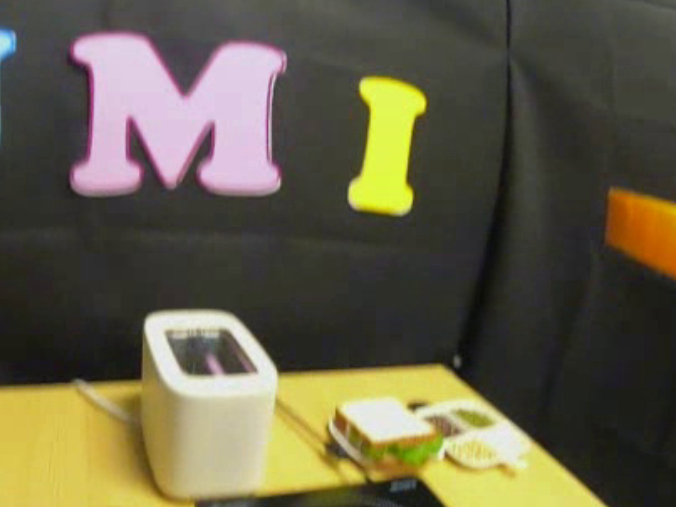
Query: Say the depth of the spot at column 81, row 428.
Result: 25.8in
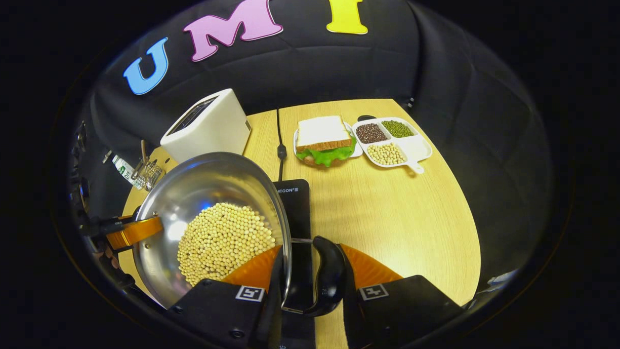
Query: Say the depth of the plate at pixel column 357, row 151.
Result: 11.5in
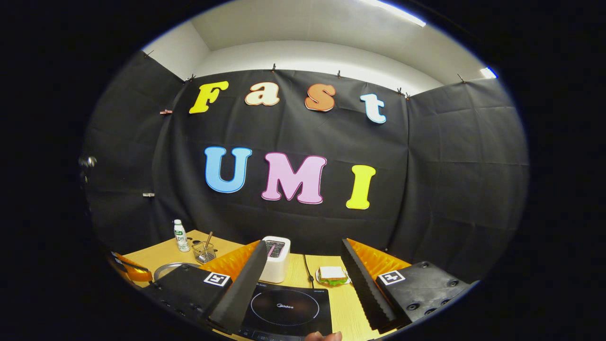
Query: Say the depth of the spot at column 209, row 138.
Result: 33.0in
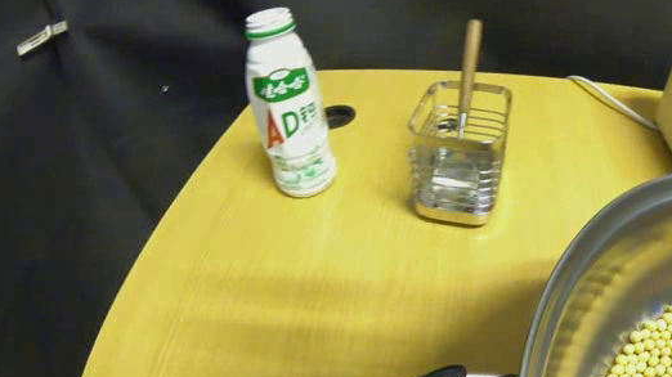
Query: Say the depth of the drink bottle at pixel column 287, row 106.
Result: 13.4in
